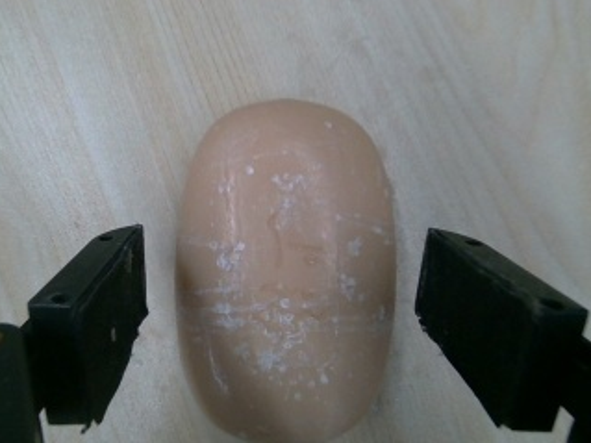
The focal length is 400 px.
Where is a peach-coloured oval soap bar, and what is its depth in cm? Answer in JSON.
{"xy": [284, 278], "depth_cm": 9.6}
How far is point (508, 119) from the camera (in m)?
0.123
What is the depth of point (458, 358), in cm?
8.2
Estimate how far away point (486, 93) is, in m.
0.123
